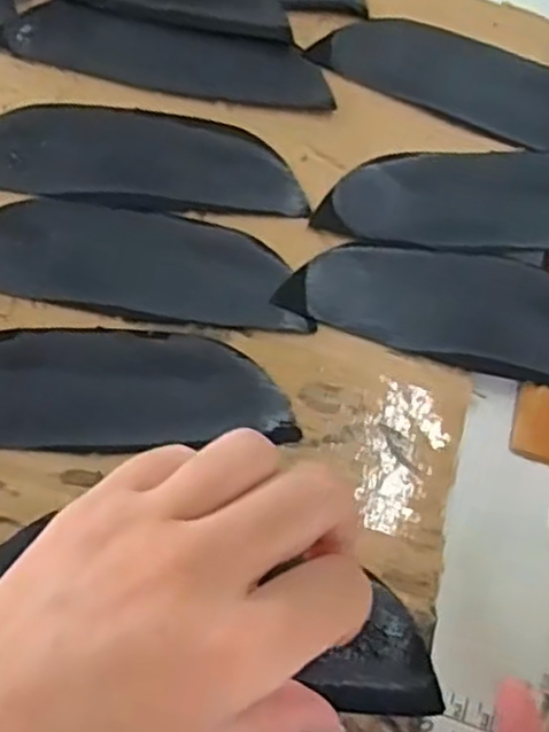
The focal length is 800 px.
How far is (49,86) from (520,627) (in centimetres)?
29.0

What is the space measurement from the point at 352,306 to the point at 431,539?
9.7 centimetres

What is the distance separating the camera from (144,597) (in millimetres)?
177

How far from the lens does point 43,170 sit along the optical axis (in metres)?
0.332

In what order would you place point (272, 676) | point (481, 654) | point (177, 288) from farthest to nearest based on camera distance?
point (177, 288) → point (481, 654) → point (272, 676)

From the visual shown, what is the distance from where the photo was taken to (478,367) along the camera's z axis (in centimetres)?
32.2

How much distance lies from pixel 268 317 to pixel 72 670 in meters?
0.176

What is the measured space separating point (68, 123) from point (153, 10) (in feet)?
0.234

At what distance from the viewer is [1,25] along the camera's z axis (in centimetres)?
35.6

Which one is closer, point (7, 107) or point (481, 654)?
point (481, 654)

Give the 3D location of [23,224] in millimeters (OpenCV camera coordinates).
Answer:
(-102, -57, 323)

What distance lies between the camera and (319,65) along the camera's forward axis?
0.369m

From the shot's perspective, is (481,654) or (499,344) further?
(499,344)

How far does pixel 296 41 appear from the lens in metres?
0.372

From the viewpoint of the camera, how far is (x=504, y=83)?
1.200ft

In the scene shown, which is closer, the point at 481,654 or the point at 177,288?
the point at 481,654

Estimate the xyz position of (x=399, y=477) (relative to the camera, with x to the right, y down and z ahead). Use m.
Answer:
(0.047, 0.042, 0.300)

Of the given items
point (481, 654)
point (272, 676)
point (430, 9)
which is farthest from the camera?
point (430, 9)

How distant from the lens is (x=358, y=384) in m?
0.314

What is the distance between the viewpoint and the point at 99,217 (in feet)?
1.080

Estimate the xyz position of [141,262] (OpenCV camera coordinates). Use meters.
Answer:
(-0.054, -0.042, 0.325)

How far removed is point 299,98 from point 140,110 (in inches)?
2.77

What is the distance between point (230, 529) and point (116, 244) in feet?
0.574
